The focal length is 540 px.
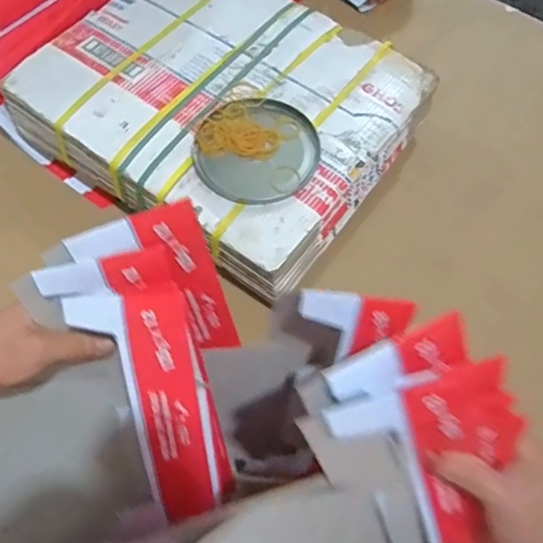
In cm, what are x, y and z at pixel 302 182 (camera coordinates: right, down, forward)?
(4.1, -11.7, 70.4)

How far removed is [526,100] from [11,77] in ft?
2.852

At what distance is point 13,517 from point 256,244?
16.05 inches

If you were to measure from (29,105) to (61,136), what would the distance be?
0.249 ft

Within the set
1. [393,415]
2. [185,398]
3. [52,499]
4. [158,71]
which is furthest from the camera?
[158,71]

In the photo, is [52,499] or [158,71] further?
[158,71]

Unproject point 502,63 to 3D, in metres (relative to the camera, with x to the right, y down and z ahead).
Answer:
(0.439, -0.396, 1.018)

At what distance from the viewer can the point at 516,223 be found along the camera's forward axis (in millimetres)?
873

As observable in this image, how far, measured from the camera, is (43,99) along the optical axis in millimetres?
771

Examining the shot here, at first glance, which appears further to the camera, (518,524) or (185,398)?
(185,398)

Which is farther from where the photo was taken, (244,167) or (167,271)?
(244,167)

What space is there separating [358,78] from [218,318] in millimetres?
501

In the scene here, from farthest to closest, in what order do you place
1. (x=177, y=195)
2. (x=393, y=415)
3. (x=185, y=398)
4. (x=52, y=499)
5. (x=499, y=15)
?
(x=499, y=15) → (x=177, y=195) → (x=52, y=499) → (x=185, y=398) → (x=393, y=415)

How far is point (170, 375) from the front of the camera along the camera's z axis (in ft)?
1.367

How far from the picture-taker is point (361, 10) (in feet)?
3.385

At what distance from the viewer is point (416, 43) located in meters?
1.020

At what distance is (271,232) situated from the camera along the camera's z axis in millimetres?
676

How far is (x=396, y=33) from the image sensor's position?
1.022 m

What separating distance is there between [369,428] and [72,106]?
0.651 meters

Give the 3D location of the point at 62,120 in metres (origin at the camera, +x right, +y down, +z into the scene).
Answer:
(-0.294, -0.212, 0.753)

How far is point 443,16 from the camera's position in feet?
3.441

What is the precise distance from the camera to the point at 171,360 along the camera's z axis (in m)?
0.404

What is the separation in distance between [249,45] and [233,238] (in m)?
0.342
